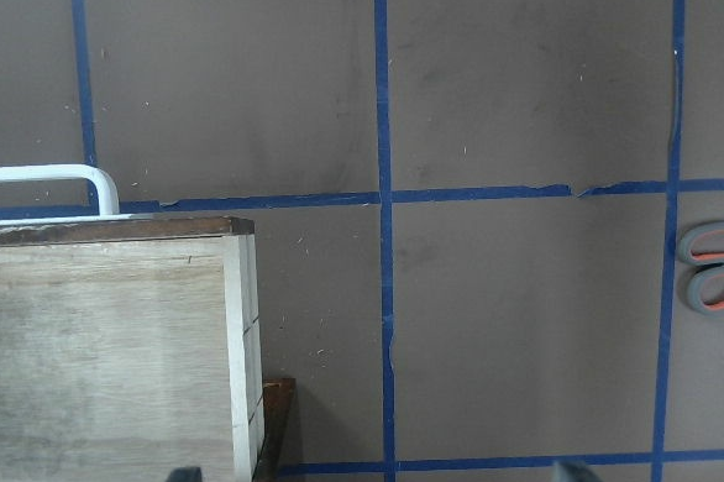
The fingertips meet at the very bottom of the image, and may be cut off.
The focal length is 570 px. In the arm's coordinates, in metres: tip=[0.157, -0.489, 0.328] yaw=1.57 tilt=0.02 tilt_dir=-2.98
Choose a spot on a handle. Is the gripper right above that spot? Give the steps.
Handle: pixel (45, 171)
Spot straight below the gripper: (350, 307)
Gap right in the picture ≈ -0.176 m
Gap up in the picture ≈ 0.106 m
Picture right, in the arm's axes = (cos(yaw), sin(yaw)) = (cos(1.57), sin(1.57)) = (0.001, 1.000)
Picture up, in the arm's axes = (-sin(yaw), cos(yaw)) = (-1.000, 0.001)
Move = gap right * picture right + gap up * picture up = -0.176 * (0.001, 1.000) + 0.106 * (-1.000, 0.001) = (-0.106, -0.176) m
New position = tip + move = (0.157, -0.489) + (-0.106, -0.176) = (0.051, -0.665) m
Length of the move = sqrt((-0.106)^2 + (-0.176)^2) = 0.205 m
Lined up (within 0.02 m)? 0.205 >= 0.02, so no
